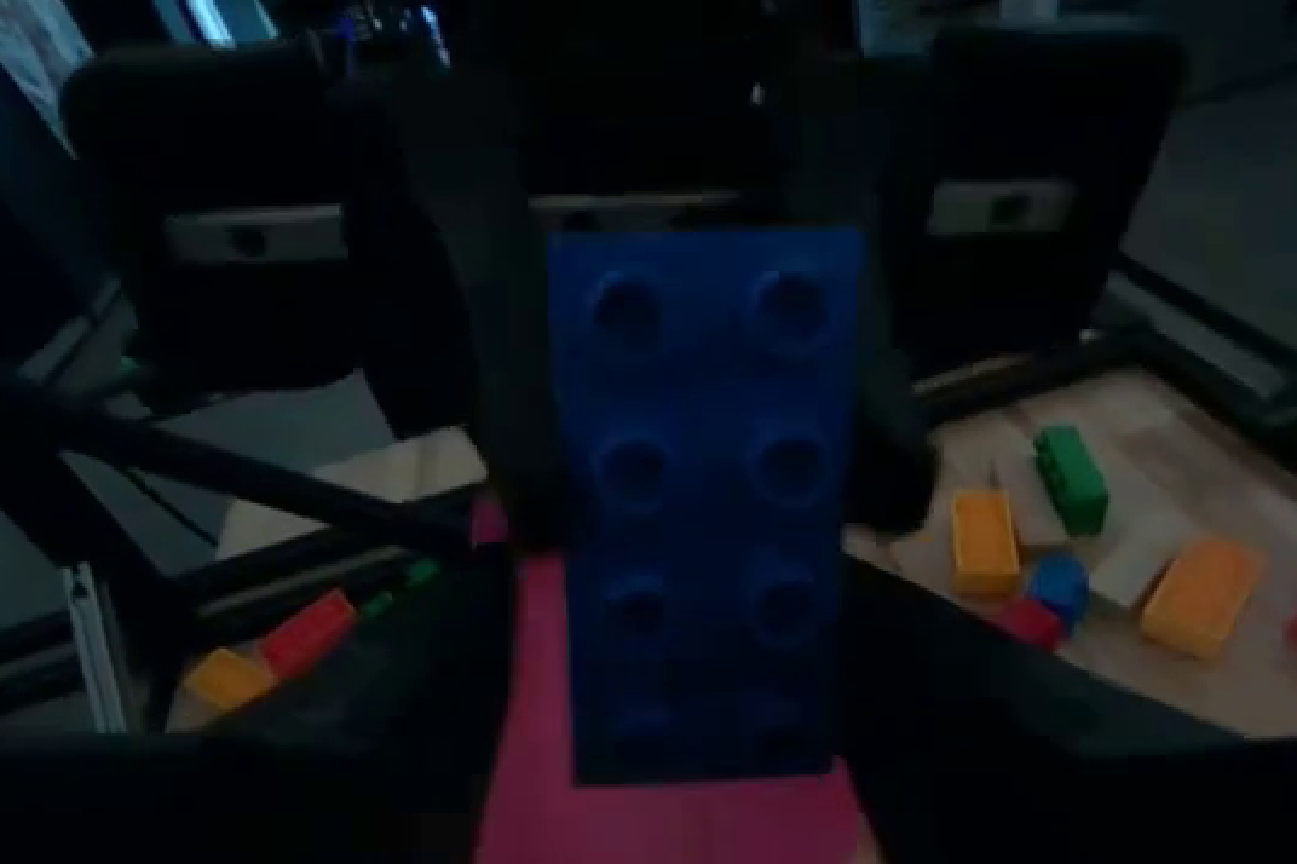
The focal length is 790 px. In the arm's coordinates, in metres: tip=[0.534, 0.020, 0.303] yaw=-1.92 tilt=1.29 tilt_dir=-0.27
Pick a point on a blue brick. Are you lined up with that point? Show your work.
Blue brick: pixel (700, 318)
Where the gripper would land if lowered vertically: (671, 574)
Error right in the picture ≈ 0.012 m
Error up in the picture ≈ -0.005 m, ignoring height (the point only appears above the landing spot because of the viewpoint)
Picture right, in the arm's axes = (cos(yaw), sin(yaw)) = (cos(-1.92), sin(-1.92)) = (-0.342, -0.940)
Picture up, in the arm's axes = (-sin(yaw), cos(yaw)) = (0.940, -0.342)
Move = error right * picture right + error up * picture up = 0.012 * (-0.342, -0.940) + (-0.005) * (0.940, -0.342) = (-0.009, -0.010) m
Goal = tip + move = (0.534, 0.020) + (-0.009, -0.010) = (0.525, 0.010) m
Distance to move = sqrt((-0.009)^2 + (-0.010)^2) = 0.013 m
Lined up (within 0.02 m)? 0.013 < 0.02, so yes
